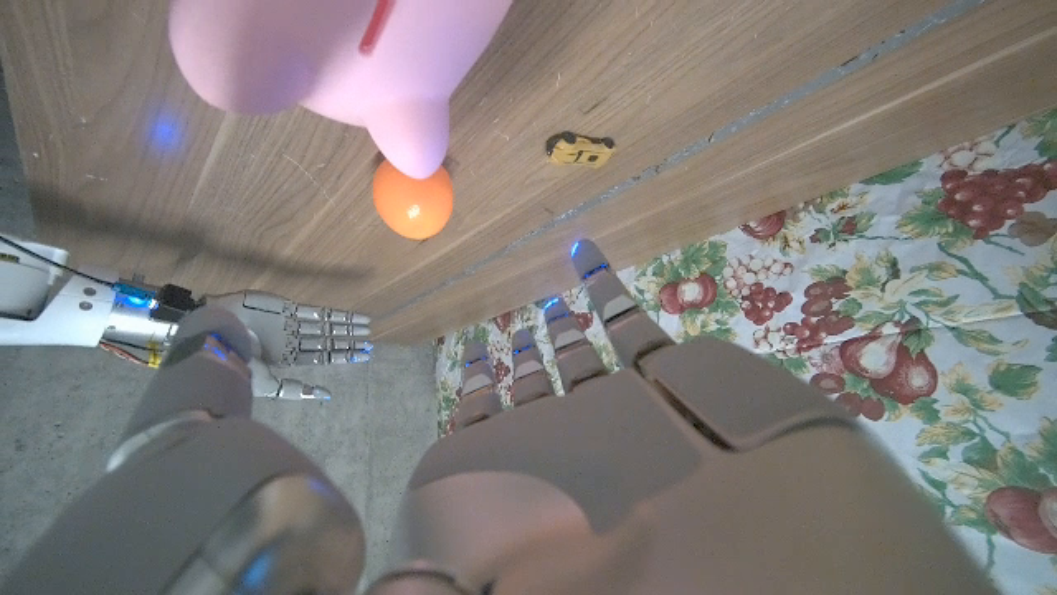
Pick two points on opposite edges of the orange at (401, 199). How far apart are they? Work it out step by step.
True size ≈ 6.9 cm
Edges: (374, 196), (451, 207)
Apparent size = √((451 − 374)² + (207 − 196)²) = 78 px
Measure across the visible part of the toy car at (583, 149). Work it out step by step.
True size ≈ 6.8 cm
Edges: (545, 146), (612, 152)
Apparent size = √((612 − 545)² + (152 − 146)²) = 67 px
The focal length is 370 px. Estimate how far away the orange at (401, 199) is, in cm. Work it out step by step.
Depth = focal length × true size ÷ apparent size = 370 × 6.9 ÷ 78 = 32.7 cm
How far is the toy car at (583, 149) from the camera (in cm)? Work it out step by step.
Depth = focal length × true size ÷ apparent size = 370 × 6.8 ÷ 67 = 37.6 cm
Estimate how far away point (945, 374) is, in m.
0.42
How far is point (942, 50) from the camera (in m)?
0.31
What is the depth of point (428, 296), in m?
0.75
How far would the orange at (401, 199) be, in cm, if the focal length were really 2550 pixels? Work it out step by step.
Depth = focal length × true size ÷ apparent size = 2550 × 6.9 ÷ 78 = 225.6 cm
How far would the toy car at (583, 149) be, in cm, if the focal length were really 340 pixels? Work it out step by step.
Depth = focal length × true size ÷ apparent size = 340 × 6.8 ÷ 67 = 34.5 cm
